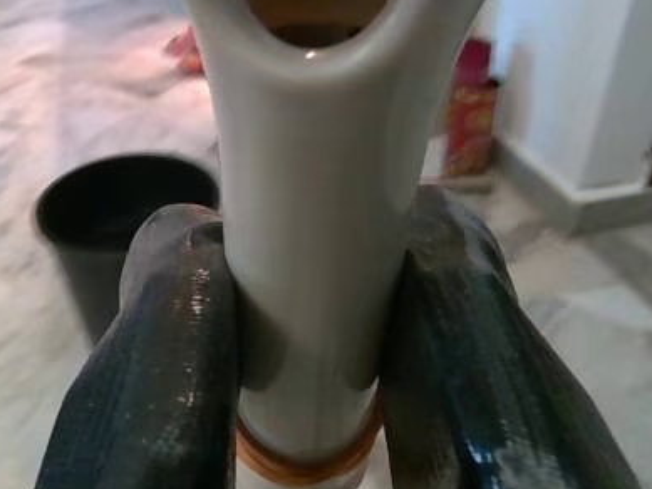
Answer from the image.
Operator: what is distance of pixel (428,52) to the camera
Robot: Its depth is about 0.060 metres.
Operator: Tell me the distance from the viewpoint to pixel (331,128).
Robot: The camera is 0.061 metres from pixel (331,128).
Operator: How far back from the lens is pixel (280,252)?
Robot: 0.071 metres or so.
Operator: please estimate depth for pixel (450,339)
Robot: I'd estimate 0.068 metres.
